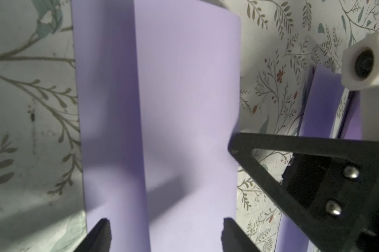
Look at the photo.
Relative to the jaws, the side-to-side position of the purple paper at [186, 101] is 1.4 centimetres to the right.
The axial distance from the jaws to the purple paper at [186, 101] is 4.7 centimetres.
